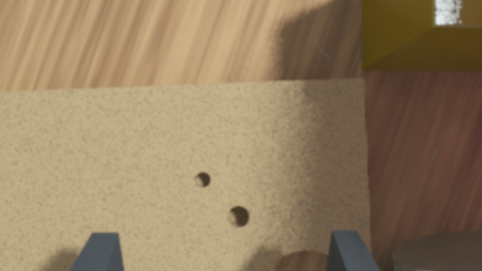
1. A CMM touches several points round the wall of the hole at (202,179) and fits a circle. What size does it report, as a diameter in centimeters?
0.7
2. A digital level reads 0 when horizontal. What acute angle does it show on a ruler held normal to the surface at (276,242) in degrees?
90
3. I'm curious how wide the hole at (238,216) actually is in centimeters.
1.0
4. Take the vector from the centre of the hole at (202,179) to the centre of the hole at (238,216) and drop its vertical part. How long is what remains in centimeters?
2.4
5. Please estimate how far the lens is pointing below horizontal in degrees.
87
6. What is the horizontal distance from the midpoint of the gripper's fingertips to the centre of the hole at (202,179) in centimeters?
2.8
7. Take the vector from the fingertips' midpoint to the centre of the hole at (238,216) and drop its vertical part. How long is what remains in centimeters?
1.0
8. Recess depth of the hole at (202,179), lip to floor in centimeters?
0.7
